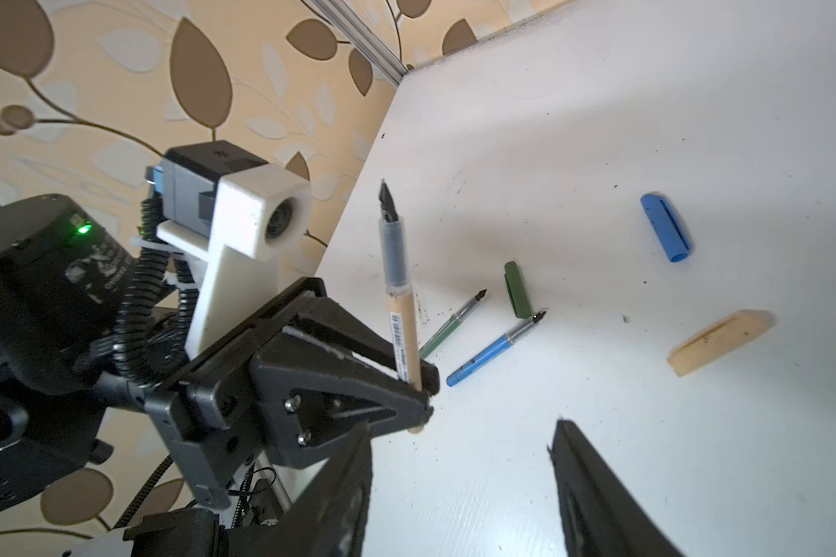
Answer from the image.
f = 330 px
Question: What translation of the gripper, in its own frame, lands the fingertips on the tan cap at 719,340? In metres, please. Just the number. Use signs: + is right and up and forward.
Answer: 0.16, -0.05, 0.10

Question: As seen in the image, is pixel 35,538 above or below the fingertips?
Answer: below

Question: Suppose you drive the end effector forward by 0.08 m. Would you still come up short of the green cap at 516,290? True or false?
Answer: true

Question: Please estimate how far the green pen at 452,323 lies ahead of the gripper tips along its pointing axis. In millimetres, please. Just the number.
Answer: 226

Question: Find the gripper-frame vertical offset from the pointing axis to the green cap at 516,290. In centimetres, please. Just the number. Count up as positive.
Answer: -9

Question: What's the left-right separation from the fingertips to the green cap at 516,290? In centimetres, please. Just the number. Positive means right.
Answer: 5

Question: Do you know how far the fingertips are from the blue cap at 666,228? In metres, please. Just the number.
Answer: 0.23

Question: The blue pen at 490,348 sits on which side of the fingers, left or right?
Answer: right

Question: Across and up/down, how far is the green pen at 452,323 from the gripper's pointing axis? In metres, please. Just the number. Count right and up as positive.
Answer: -0.01, -0.14

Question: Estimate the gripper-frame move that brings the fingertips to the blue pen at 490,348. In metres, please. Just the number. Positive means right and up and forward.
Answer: 0.03, -0.13, 0.18

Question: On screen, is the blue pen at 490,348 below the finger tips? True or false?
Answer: false

